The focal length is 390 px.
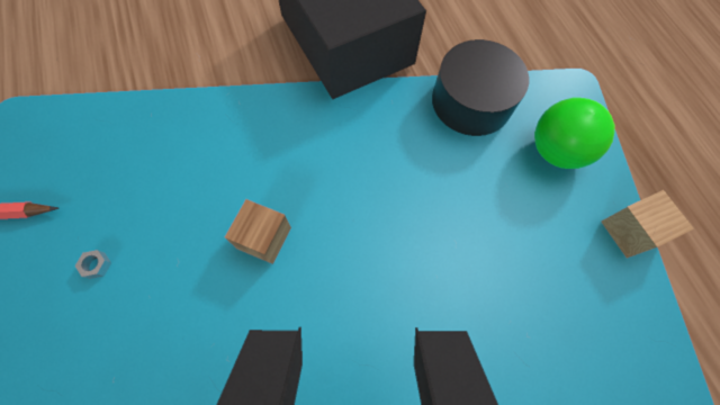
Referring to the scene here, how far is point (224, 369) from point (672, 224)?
0.776 ft

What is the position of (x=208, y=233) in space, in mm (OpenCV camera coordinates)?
(-84, 17, 218)

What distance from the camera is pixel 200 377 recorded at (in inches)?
7.54

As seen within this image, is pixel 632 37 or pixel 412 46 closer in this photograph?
pixel 412 46

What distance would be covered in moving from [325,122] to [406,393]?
160 mm

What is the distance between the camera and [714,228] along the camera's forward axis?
22.7cm

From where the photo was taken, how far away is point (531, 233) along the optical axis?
22.1 cm

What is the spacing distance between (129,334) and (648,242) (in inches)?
10.50

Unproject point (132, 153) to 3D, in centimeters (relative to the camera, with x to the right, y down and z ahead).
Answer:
(-13.7, -2.9, 23.6)

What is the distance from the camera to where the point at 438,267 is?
0.21 meters

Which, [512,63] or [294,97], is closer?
[512,63]

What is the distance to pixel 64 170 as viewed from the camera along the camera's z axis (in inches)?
9.09

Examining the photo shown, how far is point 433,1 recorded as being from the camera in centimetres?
28.8

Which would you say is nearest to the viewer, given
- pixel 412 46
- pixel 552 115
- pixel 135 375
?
pixel 135 375

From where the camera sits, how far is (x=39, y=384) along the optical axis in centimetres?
18.9

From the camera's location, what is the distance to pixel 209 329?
0.20 metres

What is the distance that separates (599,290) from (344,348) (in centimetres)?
13.9
